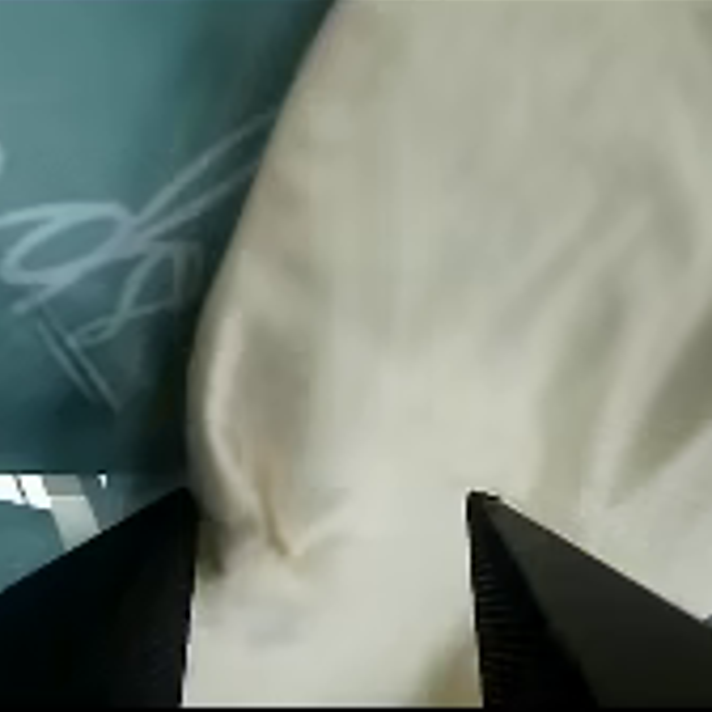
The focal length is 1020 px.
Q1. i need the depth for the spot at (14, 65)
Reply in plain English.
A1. The camera is 117 millimetres from the spot at (14, 65).

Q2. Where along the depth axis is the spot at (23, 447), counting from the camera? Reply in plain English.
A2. Around 150 millimetres.

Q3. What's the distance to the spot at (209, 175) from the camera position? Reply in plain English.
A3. Its depth is about 143 millimetres.

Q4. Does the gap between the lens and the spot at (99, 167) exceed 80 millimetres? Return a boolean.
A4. True

